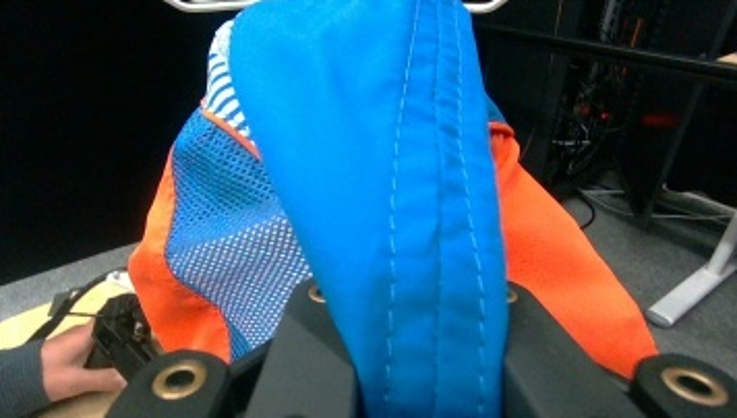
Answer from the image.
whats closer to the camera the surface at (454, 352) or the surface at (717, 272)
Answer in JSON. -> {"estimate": "surface at (454, 352)"}
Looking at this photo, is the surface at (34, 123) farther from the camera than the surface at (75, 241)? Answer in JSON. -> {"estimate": false}
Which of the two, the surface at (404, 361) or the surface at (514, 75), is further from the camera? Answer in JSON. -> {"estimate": "surface at (514, 75)"}
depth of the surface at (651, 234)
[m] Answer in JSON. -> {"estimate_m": 1.88}
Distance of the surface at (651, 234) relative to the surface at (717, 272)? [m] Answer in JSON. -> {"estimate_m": 0.30}
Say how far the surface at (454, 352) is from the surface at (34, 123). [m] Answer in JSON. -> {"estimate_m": 1.49}
